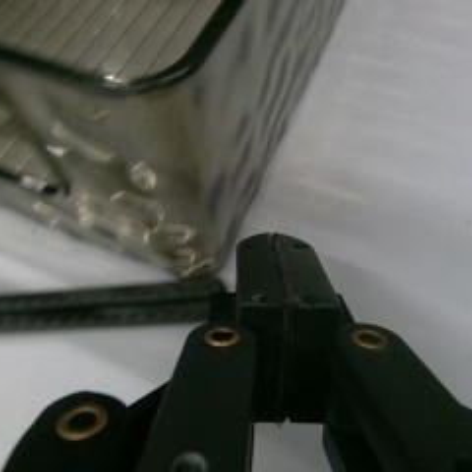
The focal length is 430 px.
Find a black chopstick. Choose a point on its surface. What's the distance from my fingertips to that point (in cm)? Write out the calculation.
Where the fingertips would meet: pixel (261, 268), depth ≈ 11.2 cm
Black chopstick: pixel (10, 307), depth ≈ 12.4 cm
Forward = object depth - fingertip depth = 12.4 - 11.2 = 1.2 cm
Right of the fingertips ≈ -7.2 cm
Down from the fingertips ≈ 1.2 cm
Total distance = sqrt(forward^2 + right^2 + down^2) = sqrt(1.2^2 + (-7.2)^2 + 1.2^2) = 7.4 cm
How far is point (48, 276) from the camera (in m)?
0.129
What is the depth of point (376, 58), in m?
0.166
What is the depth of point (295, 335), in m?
0.074
